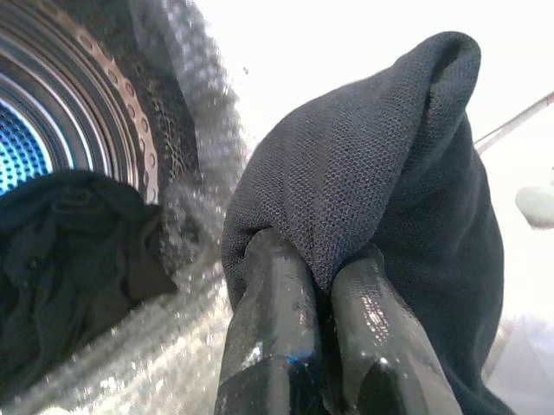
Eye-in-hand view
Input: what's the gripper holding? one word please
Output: cloth
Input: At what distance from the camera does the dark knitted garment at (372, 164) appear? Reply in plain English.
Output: The camera is 7.4 cm from the dark knitted garment at (372, 164).
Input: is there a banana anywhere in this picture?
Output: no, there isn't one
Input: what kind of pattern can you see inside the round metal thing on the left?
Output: it has shiny concentric rings with lots of small holes in the middle.
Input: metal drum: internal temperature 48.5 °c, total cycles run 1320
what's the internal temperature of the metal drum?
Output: 48.5 °c
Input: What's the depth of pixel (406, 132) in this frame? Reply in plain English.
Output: It's 7.7 cm away.
